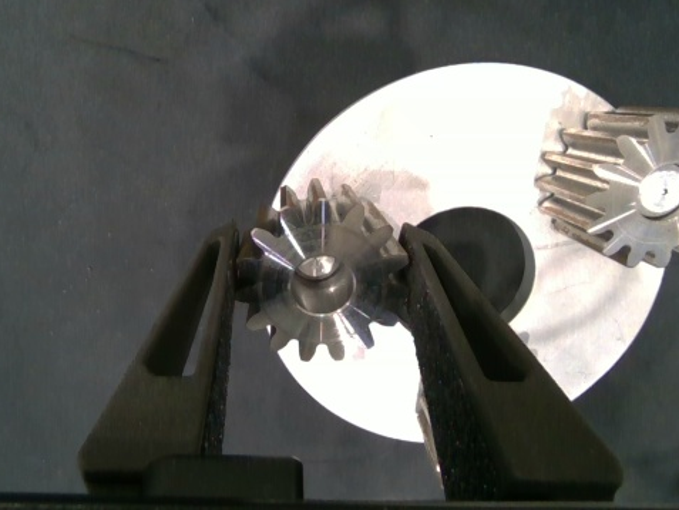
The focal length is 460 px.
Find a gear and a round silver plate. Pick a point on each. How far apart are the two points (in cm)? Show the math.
Gear: at (325, 265), depth ≈ 10.7 cm
Round silver plate: at (436, 146), depth ≈ 14.4 cm
Gap across the image ≈ 5.3 cm
Depth gap = 14.4 − 10.7 = 3.7 cm
Straight-line distance = √(gap across the image² + depth gap²) = √(5.3² + 3.7²) = 6.5 cm
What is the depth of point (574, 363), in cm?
16.8
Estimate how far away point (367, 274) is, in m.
0.108
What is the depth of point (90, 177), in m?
0.155
